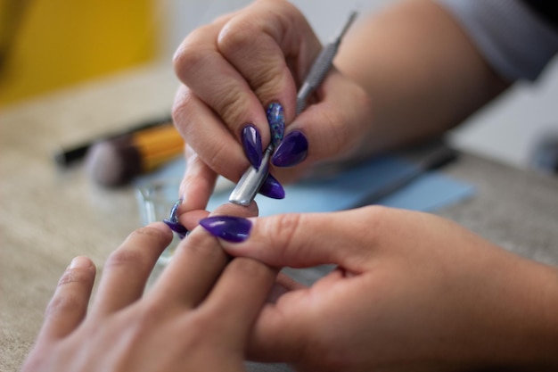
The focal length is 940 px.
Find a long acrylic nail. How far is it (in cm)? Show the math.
Location: (227, 227)
Edges: (200, 223), (249, 231)
Size in the image = sqrt((249 - 200)**2 + (231 - 223)**2) = 50 px
True size ~ 1.9 cm
Depth = focal length * true size / size in the image = 940 * 1.9 / 50 = 35.7 cm
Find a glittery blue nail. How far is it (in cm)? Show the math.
Location: (275, 122)
Edges: (274, 103), (277, 144)
Size in the image = sqrt((277 - 274)**2 + (144 - 103)**2) = 41 px
True size ~ 1.9 cm
Depth = focal length * true size / size in the image = 940 * 1.9 / 41 = 43.6 cm
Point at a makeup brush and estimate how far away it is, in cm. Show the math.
Location: (132, 154)
Edges: (86, 171), (181, 137)
Size in the image = sqrt((181 - 86)**2 + (171 - 137)**2) = 101 px
True size ~ 5.7 cm
Depth = focal length * true size / size in the image = 940 * 5.7 / 101 = 53.0 cm
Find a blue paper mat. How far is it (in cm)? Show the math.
Location: (349, 188)
Edges: (138, 180), (472, 188)
Size in the image = sqrt((472 - 138)**2 + (188 - 180)**2) = 334 px
True size ~ 18.3 cm
Depth = focal length * true size / size in the image = 940 * 18.3 / 334 = 51.5 cm
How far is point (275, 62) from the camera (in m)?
0.43
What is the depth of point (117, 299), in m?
0.33
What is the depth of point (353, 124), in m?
0.45
